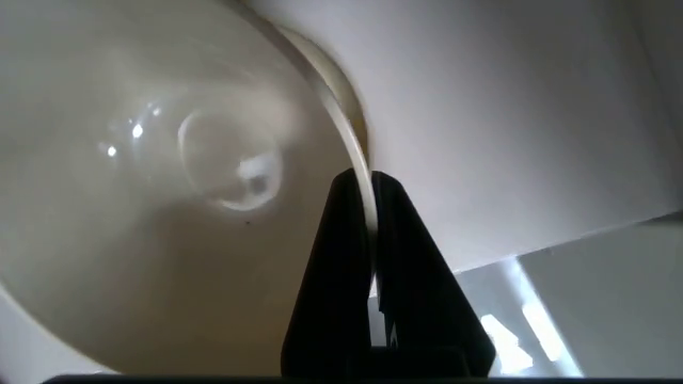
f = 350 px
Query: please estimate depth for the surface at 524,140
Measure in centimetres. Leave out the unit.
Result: 19.1
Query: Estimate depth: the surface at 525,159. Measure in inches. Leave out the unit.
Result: 7.5
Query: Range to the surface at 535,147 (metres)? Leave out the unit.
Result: 0.190
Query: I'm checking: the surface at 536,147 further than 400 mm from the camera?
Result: No.
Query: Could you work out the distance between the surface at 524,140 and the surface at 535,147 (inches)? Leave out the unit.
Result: 0.3
